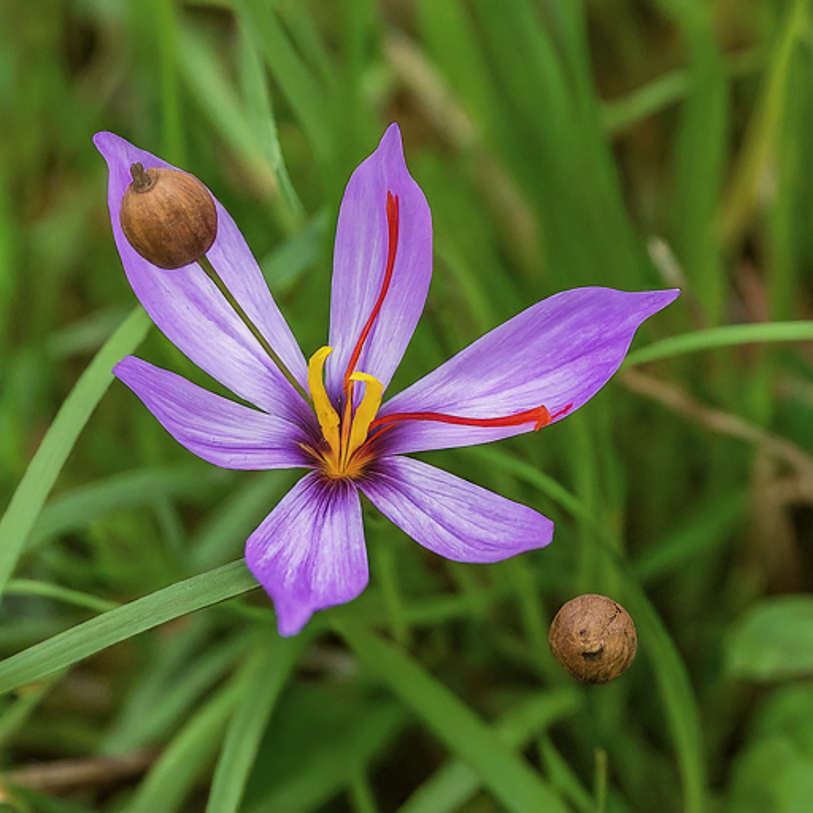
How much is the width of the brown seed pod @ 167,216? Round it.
approx. 0.01 metres

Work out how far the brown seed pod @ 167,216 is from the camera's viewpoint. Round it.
approx. 0.14 metres

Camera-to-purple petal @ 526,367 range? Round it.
approx. 0.16 metres

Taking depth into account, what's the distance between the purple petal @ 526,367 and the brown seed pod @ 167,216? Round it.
approx. 0.04 metres

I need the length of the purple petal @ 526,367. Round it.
approx. 0.04 metres

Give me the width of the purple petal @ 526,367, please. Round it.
approx. 0.01 metres

